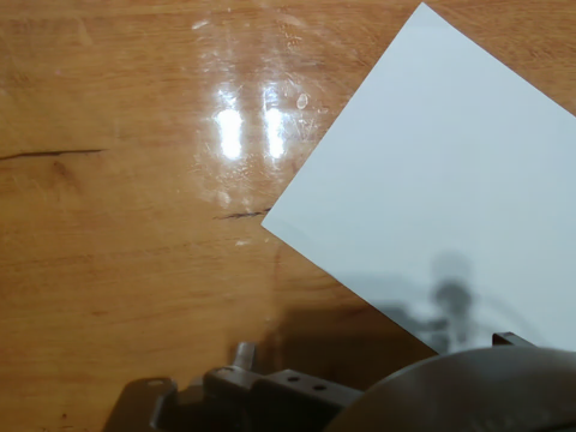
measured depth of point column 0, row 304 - 427 mm
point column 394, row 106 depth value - 426 mm
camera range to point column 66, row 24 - 422 mm
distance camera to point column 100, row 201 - 426 mm
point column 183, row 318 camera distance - 429 mm
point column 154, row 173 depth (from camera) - 426 mm
